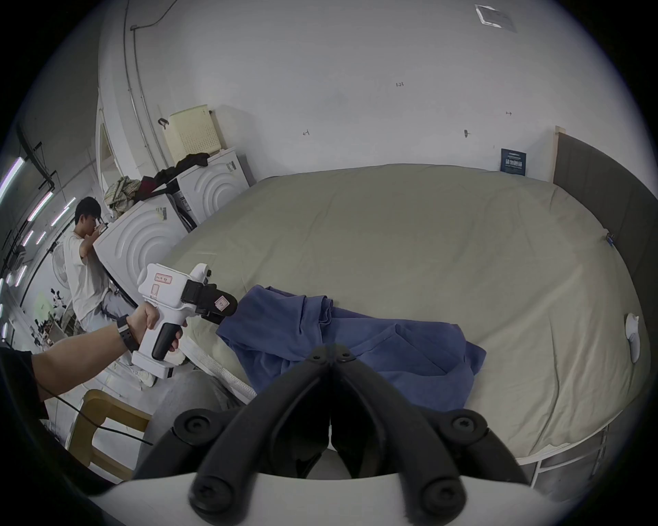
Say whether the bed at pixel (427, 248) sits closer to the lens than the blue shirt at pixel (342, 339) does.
No
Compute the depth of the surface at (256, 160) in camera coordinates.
1411mm
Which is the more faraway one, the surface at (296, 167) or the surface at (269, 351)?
The surface at (296, 167)
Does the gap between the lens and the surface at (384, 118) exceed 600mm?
Yes
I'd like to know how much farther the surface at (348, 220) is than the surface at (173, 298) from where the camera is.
323mm
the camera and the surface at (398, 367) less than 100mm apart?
No
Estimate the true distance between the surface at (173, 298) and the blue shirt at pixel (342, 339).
284mm
